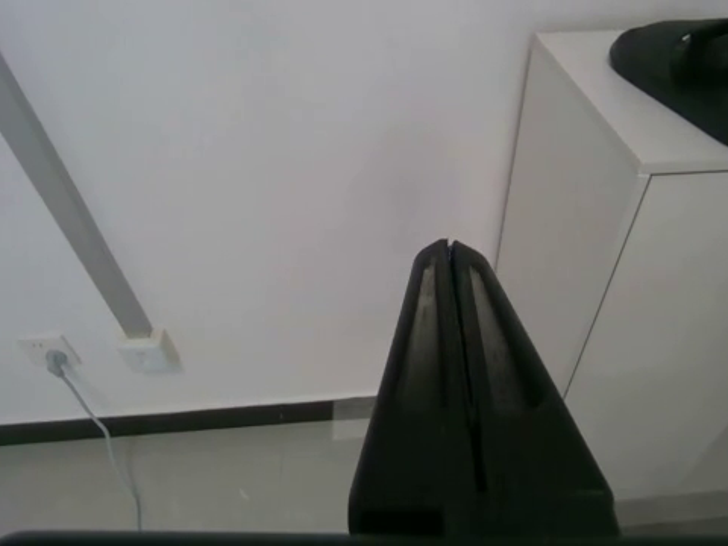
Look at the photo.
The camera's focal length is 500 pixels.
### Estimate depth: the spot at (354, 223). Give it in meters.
0.763 m.

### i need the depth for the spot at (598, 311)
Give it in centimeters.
45.7 cm.

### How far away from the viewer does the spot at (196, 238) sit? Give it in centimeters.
77.0 cm.

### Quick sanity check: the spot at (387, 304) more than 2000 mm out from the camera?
No.

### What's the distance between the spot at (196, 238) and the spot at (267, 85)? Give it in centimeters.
26.8 cm.

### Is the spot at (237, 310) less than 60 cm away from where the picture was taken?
No.

